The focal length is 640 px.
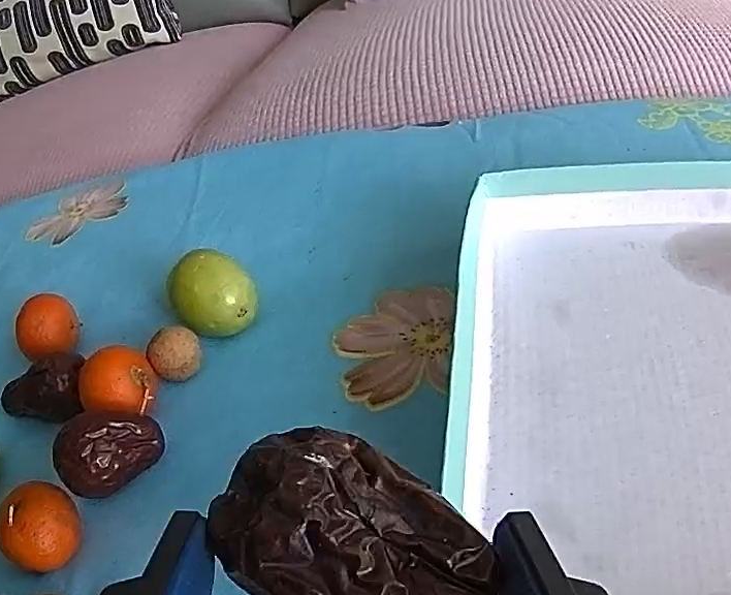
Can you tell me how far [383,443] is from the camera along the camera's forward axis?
0.225 meters

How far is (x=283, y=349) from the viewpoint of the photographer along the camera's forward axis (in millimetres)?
279

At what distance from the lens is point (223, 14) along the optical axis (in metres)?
0.946

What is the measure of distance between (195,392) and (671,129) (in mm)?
314

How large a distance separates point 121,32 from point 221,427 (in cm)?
79.8

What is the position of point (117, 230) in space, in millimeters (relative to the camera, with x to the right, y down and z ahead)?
(-168, -48, 406)

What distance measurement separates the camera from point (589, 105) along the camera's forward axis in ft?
1.294

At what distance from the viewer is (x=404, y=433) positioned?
22.7cm

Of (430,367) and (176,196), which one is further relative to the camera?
(176,196)

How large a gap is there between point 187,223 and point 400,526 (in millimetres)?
317

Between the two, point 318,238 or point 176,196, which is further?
point 176,196

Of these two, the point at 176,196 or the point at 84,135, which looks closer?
the point at 176,196

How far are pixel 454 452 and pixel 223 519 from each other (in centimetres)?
8.4

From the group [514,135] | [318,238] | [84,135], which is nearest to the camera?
[318,238]

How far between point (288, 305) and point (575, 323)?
0.135 metres

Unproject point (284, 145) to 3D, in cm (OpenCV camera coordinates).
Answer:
(-5.6, -10.8, 43.7)

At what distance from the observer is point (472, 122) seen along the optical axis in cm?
41.0

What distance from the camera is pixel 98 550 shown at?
0.209 m

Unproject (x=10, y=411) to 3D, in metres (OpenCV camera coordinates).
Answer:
(-0.179, 0.054, 0.279)

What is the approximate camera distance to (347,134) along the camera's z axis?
0.426 m

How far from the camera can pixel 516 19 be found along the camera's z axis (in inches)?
21.40

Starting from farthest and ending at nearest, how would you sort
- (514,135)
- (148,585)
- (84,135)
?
1. (84,135)
2. (514,135)
3. (148,585)

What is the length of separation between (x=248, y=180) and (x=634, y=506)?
0.315 m
